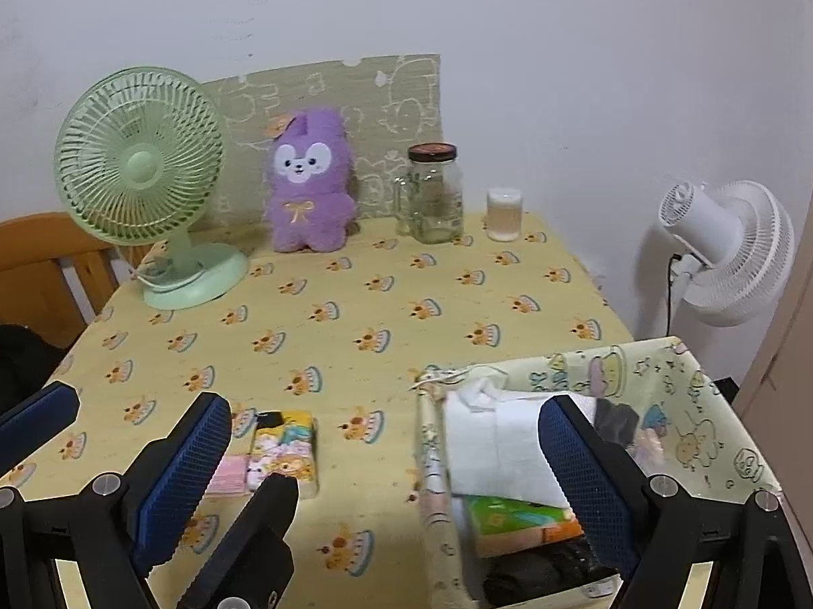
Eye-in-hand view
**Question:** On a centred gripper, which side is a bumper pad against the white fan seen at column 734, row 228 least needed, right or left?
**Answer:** left

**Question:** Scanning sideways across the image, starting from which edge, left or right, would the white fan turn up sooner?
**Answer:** right

